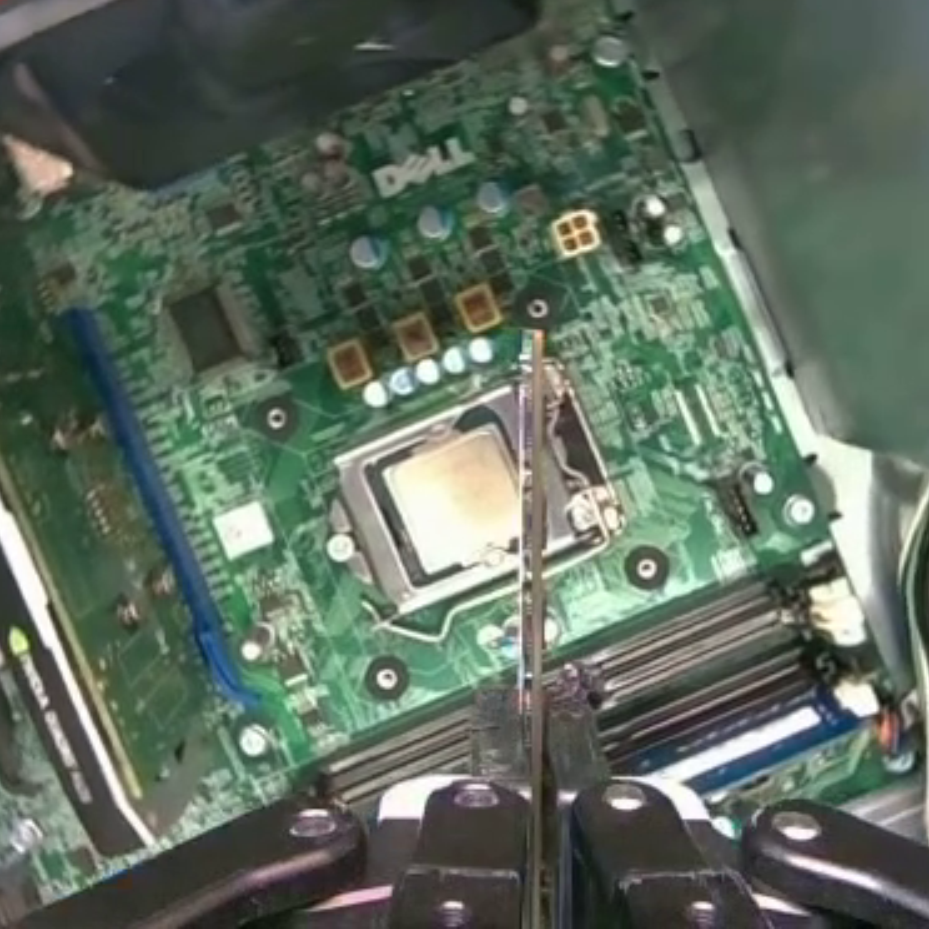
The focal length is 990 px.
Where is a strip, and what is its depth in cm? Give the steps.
Location: (81, 323)
Edges: (74, 307), (240, 706)
Size in the image = √((240 − 74)² + (706 − 307)²) = 432 px
Real size ≈ 11.4 cm
Distance = focal length × real size / size in the image = 990 × 11.4 / 432 = 26.1 cm
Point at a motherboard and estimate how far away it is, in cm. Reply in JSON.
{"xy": [163, 455], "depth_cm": 26.4}
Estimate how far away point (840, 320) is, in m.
0.225
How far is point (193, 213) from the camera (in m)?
0.263
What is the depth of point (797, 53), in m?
0.188
